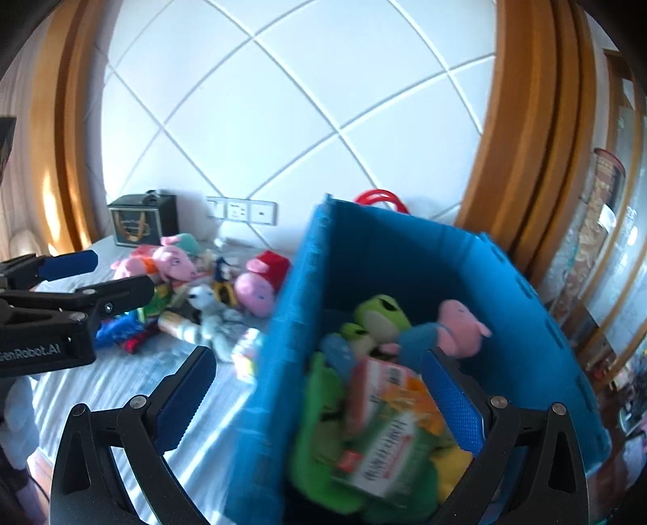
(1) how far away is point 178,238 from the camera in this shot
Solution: 60.2 centimeters
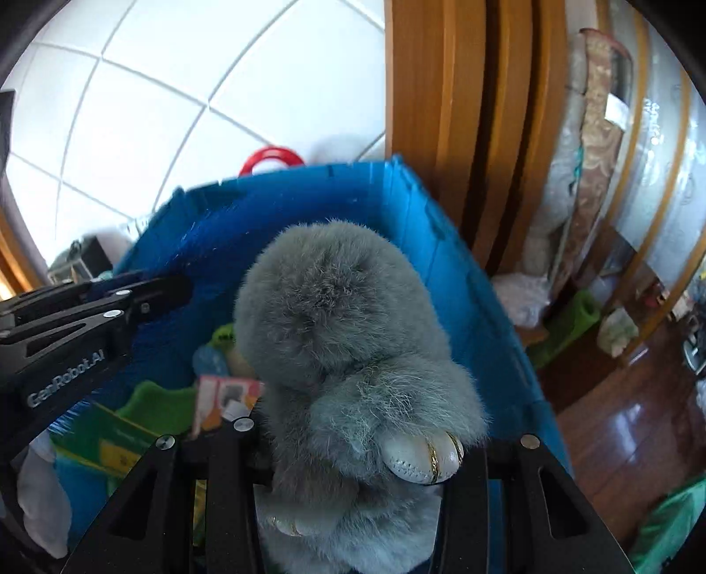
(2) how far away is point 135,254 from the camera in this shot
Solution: 26.2 centimeters
